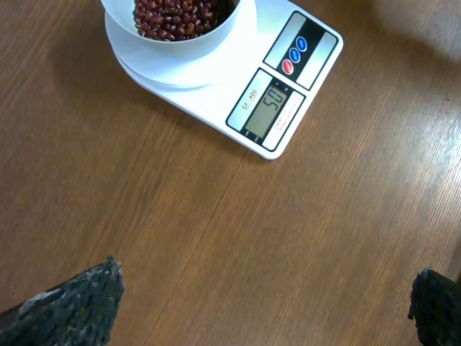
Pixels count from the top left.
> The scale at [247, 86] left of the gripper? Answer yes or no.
yes
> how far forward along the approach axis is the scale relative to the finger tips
~24.1cm
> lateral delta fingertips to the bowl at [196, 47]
6.3cm to the left
